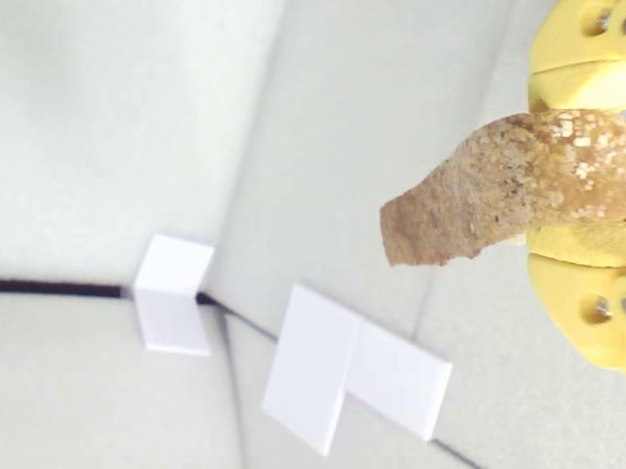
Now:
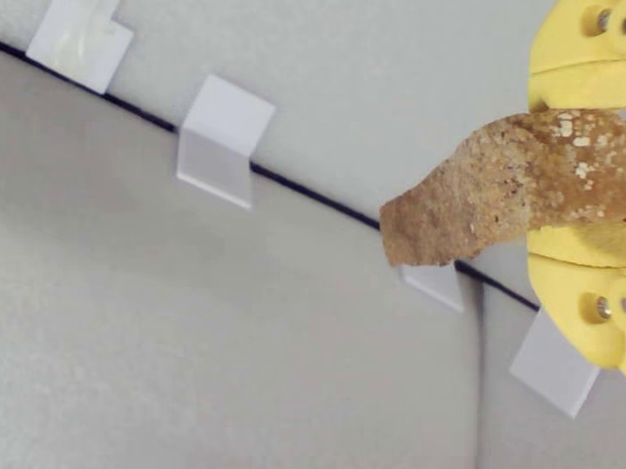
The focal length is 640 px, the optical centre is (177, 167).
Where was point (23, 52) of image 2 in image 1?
out of view
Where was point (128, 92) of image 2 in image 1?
out of view
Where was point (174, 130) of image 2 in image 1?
out of view
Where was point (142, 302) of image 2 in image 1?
out of view
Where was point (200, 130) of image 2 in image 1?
out of view
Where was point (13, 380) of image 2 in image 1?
out of view
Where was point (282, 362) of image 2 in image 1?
out of view
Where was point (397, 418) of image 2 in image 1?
out of view
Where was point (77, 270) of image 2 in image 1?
out of view
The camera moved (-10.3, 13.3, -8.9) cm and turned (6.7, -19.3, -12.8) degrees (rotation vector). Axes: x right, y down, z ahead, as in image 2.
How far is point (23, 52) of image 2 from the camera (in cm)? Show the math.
In image 1: out of view, so can't triangulate
Estimated depth ≈ 55.5 cm
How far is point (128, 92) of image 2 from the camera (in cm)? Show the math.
In image 1: out of view, so can't triangulate
Estimated depth ≈ 58.0 cm
